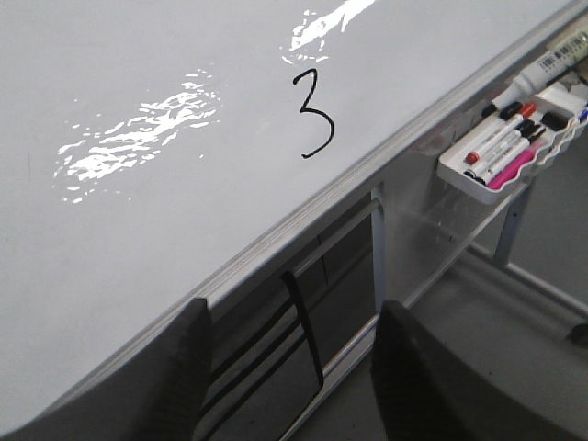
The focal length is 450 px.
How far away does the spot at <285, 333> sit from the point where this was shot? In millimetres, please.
Approx. 483 millimetres

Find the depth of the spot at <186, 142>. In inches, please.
Approx. 12.3 inches

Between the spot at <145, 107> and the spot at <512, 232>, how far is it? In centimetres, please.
Approx. 99.6 centimetres

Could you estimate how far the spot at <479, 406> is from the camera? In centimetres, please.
Approx. 7.1 centimetres

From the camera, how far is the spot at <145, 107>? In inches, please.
Approx. 11.8 inches

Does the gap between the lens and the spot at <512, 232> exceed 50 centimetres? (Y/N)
Y

